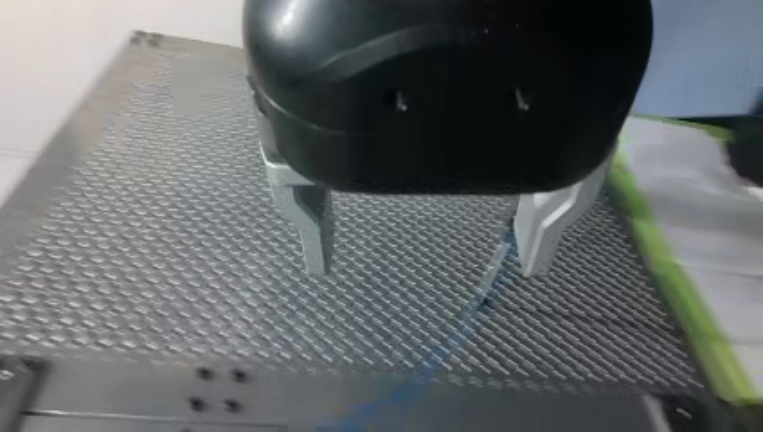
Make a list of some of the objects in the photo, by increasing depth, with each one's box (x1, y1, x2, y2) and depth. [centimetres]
- blue translucent strip: [319, 230, 518, 432]; 51.1 cm
- white green-edged mat: [612, 117, 763, 401]; 81.6 cm

